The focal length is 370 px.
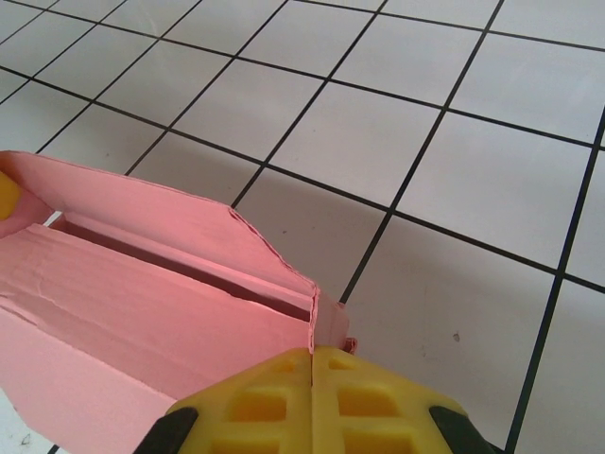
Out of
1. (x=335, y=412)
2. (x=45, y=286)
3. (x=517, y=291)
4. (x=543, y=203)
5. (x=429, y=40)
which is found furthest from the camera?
(x=429, y=40)

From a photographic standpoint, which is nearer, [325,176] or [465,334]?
[465,334]

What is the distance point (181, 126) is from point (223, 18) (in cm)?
15.5

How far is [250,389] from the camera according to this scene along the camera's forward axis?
0.233ft

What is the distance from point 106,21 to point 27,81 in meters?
0.112

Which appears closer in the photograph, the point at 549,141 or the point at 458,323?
the point at 458,323

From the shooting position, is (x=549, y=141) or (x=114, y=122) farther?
(x=114, y=122)

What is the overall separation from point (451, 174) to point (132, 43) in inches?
13.84

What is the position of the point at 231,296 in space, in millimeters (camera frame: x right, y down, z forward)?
(-25, 23, 130)

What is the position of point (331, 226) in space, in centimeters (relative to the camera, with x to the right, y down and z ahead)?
(1.9, -0.3, 24.3)

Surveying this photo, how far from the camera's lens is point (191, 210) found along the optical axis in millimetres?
115

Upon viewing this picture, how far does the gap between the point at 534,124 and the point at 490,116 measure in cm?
2.9

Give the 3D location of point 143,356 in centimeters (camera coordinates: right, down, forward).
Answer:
(-5.2, 4.1, 12.1)

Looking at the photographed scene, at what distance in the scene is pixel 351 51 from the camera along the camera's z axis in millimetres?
329

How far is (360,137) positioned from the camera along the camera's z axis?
0.277m

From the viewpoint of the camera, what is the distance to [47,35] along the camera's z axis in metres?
0.428

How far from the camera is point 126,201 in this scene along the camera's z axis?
0.127 meters

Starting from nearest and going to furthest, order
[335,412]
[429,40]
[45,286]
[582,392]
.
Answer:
1. [335,412]
2. [45,286]
3. [582,392]
4. [429,40]

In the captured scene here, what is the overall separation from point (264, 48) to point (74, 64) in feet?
0.680

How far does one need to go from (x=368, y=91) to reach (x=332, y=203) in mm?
112

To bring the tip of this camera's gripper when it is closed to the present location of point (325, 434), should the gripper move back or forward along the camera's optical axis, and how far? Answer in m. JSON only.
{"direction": "back", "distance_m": 0.037}

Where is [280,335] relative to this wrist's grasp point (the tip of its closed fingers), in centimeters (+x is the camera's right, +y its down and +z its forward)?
(-0.9, -0.1, 2.5)

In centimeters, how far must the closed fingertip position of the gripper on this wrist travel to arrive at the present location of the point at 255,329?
3.2

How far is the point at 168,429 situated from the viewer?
0.191 ft

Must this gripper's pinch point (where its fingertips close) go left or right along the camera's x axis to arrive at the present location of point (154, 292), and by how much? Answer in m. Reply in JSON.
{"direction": "left", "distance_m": 0.054}

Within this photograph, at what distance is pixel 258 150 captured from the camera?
286 mm

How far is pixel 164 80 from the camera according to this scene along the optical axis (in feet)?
1.149
